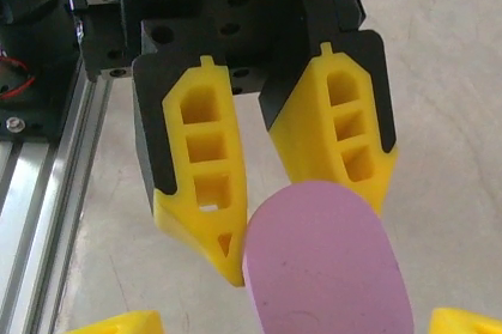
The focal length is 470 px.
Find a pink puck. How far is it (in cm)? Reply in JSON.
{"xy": [322, 277], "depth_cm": 11.9}
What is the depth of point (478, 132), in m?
0.471
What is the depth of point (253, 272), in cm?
11.8
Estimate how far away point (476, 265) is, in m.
0.397
